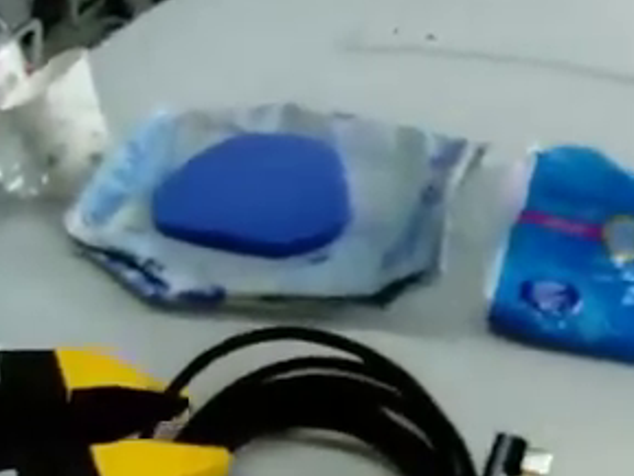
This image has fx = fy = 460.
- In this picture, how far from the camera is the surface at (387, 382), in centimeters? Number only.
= 14
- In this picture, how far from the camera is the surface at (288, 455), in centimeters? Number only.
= 14
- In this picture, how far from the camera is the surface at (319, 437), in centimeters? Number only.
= 14
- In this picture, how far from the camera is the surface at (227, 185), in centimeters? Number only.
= 23
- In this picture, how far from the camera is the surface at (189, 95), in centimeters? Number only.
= 36
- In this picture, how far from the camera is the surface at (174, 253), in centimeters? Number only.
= 21
